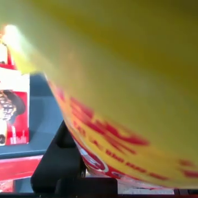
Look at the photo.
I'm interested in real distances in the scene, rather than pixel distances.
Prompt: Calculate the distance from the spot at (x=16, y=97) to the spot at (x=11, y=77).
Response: Estimated: 2.4 centimetres.

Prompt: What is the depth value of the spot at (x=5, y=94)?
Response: That's 21.2 centimetres.

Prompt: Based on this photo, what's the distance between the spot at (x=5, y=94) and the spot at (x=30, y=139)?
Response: I get 13.2 centimetres.

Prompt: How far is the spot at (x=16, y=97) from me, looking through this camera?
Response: I'd estimate 22.1 centimetres.

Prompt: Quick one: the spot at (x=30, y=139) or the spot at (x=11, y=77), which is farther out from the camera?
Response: The more distant is the spot at (x=30, y=139).

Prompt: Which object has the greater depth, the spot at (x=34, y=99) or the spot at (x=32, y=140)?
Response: The spot at (x=34, y=99) is farther.

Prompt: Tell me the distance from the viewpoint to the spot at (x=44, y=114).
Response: Approximately 36.1 centimetres.

